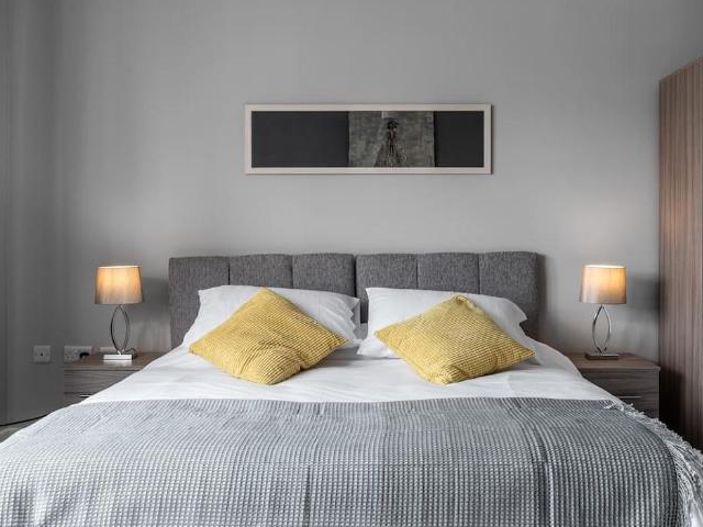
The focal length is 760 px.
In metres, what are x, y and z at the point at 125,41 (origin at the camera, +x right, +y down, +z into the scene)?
(-1.21, -1.20, 4.06)

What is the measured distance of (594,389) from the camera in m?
2.79

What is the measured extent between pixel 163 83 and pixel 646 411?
2977mm

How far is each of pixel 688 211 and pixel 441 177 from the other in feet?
4.06

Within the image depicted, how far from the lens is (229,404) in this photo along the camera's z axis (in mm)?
2550

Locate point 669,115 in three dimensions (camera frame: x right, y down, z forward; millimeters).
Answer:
(1631, -758, 3816)

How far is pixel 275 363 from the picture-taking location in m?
2.98

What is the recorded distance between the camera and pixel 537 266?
3.99 meters

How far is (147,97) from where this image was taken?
4.06 meters

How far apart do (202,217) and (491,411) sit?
219 centimetres

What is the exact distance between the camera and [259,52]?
13.2ft

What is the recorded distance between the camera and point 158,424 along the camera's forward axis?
2.30m

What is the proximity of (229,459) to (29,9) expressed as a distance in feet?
10.2

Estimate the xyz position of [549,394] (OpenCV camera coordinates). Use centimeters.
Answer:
(70, 46, 267)

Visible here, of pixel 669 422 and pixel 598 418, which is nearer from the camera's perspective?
pixel 598 418

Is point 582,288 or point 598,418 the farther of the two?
point 582,288

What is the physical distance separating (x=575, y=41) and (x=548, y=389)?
83.2 inches

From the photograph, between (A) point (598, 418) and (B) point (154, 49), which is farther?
(B) point (154, 49)

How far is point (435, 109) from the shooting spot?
3980mm

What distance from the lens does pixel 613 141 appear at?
13.1 feet

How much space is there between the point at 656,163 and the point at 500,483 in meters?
2.61
